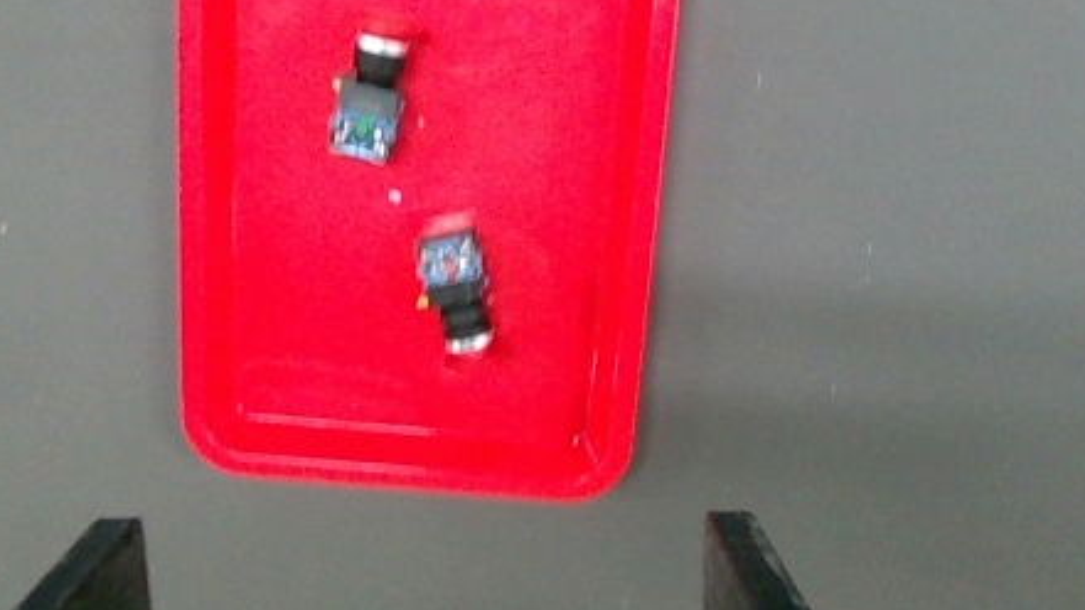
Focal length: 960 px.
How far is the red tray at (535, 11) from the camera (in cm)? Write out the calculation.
Real span ~ 26.8 cm
Opposite edges: (179, 176), (658, 209)
Span in pixels = sqrt((658 - 179)**2 + (209 - 176)**2) = 480 px
Distance from the camera = focal length * real span / span in pixels = 960 * 26.8 / 480 = 53.6 cm
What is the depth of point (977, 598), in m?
0.591
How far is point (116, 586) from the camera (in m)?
0.140
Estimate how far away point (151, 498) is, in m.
0.601
